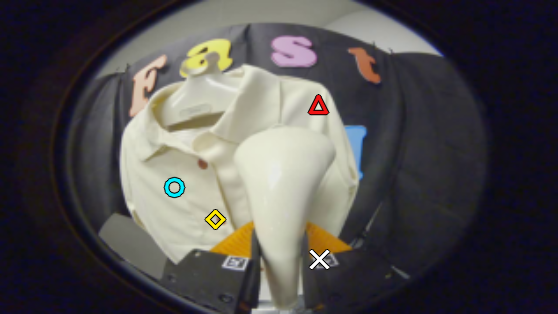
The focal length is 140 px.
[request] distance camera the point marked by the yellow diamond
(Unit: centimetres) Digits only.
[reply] 18.4
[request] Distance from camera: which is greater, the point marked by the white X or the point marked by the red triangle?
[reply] point marked by the red triangle
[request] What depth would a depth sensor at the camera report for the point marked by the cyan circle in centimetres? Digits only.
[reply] 16.4
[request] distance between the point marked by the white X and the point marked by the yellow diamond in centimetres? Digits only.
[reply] 17.7
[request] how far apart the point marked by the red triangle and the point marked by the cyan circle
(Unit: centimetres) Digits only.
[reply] 25.9
